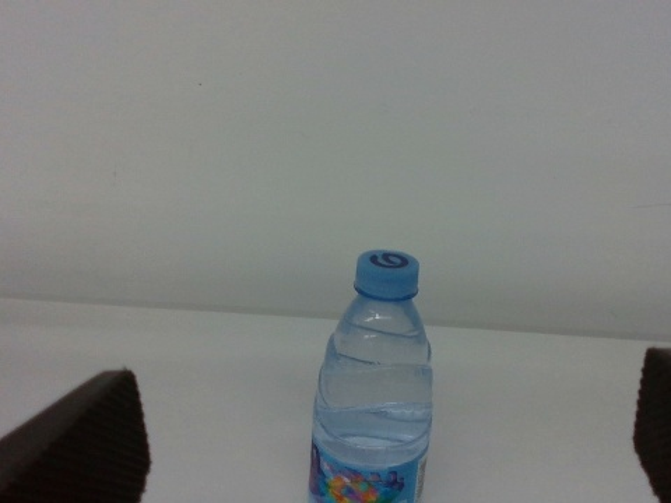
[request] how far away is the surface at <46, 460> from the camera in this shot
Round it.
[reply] I'd estimate 4 inches.
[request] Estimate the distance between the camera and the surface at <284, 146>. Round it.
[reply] Depth: 24 inches.
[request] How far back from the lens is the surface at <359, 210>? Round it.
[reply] Approximately 25 inches.
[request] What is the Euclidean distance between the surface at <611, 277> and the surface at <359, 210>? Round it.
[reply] Somewhere around 11 inches.
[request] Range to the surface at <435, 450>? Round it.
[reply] Estimated at 18 inches.
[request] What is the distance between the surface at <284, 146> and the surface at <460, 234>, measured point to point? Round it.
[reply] That's roughly 8 inches.
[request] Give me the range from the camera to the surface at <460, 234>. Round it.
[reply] About 25 inches from the camera.
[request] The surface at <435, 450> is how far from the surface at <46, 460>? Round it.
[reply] Around 15 inches, point to point.
